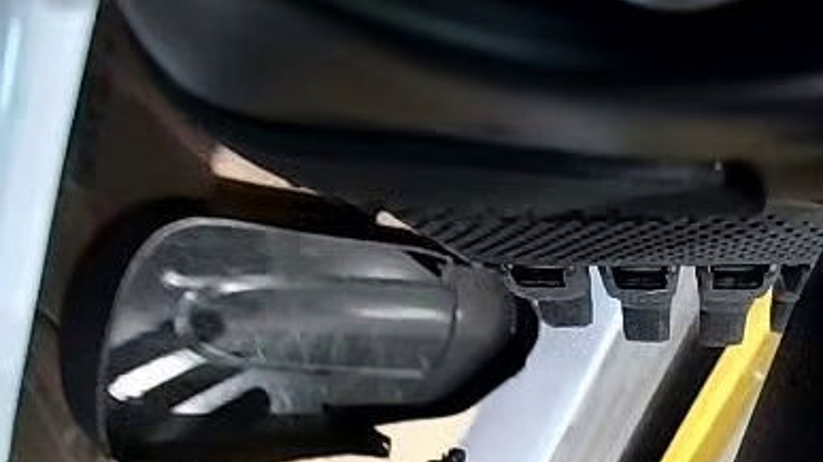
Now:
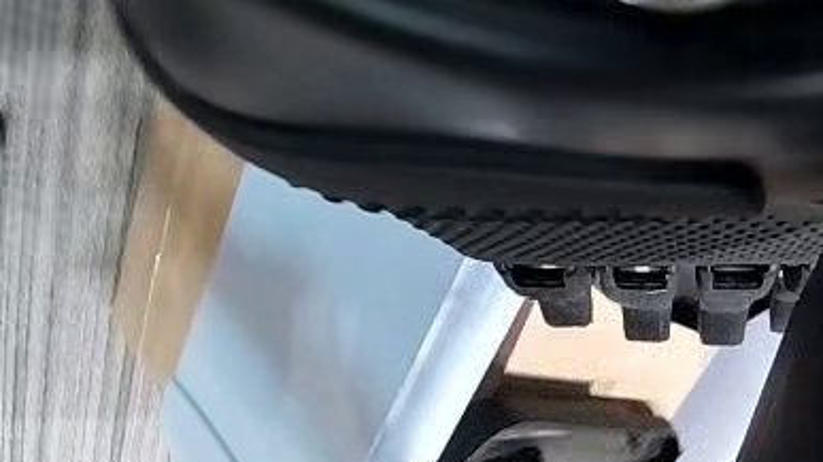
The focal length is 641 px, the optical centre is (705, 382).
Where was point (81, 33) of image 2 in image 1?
out of view
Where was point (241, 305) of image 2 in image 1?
out of view
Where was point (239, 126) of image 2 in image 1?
on the gripper
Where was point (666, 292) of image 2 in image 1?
on the gripper
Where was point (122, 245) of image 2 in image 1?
out of view
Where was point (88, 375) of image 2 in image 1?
out of view
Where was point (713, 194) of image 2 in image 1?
on the gripper
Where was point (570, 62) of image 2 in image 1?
on the gripper
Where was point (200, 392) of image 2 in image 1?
out of view
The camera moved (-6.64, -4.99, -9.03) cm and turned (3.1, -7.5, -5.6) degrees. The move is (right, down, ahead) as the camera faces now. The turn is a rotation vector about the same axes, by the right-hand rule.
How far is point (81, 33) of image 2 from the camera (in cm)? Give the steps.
Match in image 1: out of view, so can't triangulate
Depth ≈ 42.6 cm
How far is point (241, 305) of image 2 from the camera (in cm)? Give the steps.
Match in image 1: out of view, so can't triangulate
Depth ≈ 45.1 cm
